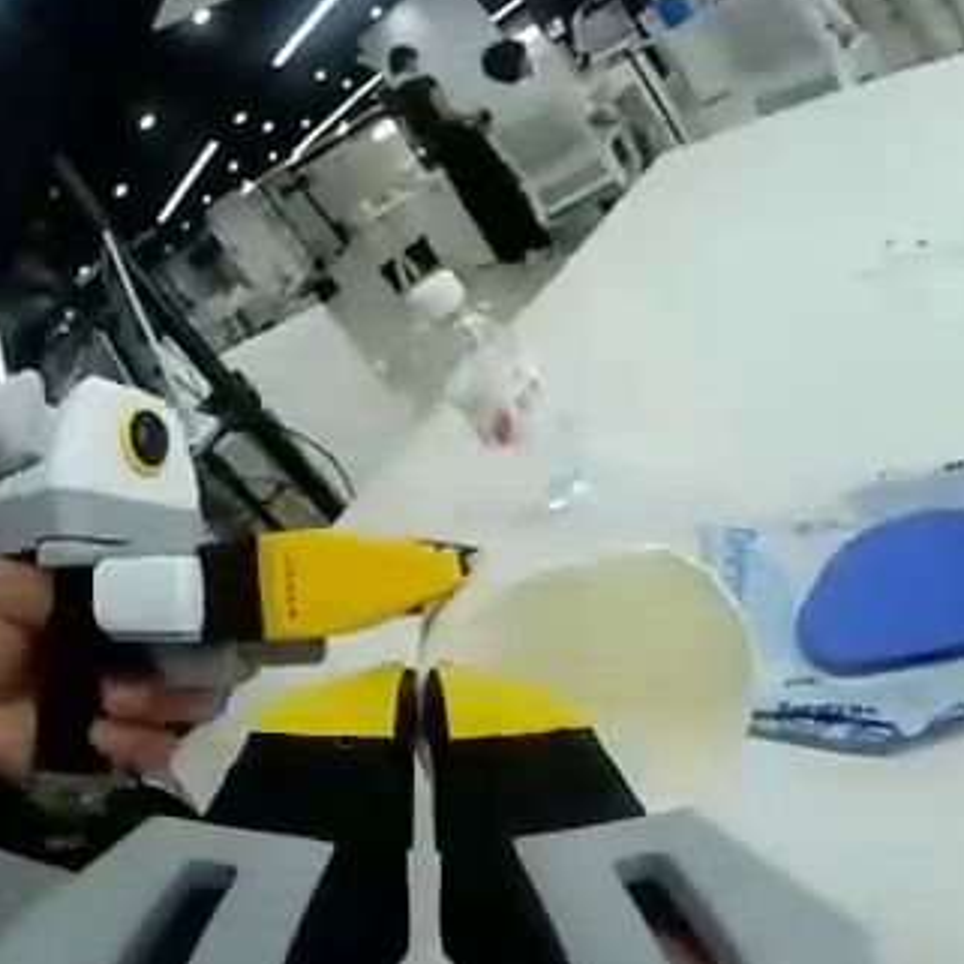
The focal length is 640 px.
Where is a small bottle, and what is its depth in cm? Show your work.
Location: (497, 385)
Opposite edges: (463, 416), (536, 363)
Span in the image = sqrt((536 - 463)**2 + (416 - 363)**2) = 90 px
Physical span ~ 5.7 cm
Depth = focal length * physical span / span in the image = 640 * 5.7 / 90 = 40.5 cm
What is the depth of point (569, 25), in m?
3.033
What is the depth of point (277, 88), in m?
4.772
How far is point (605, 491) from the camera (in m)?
0.410
